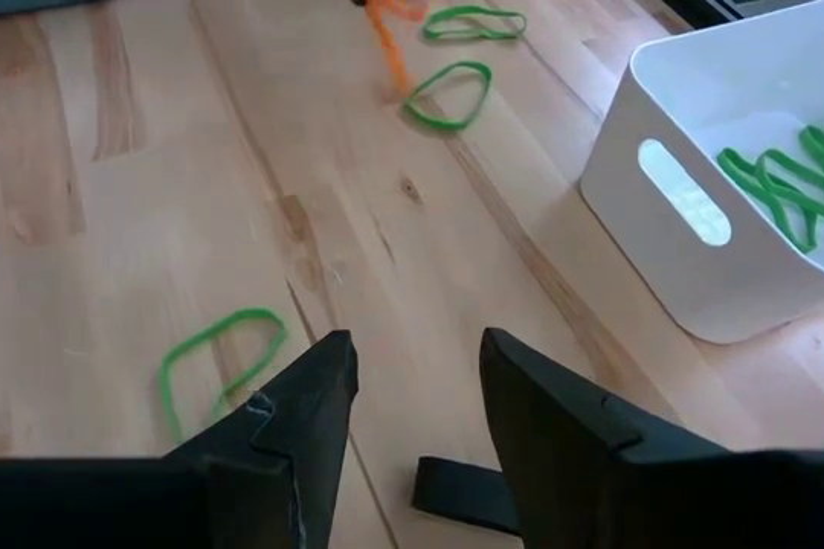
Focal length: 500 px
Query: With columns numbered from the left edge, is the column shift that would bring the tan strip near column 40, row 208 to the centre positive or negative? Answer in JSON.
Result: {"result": "positive"}
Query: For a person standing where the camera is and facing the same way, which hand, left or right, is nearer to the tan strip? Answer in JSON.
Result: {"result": "left"}
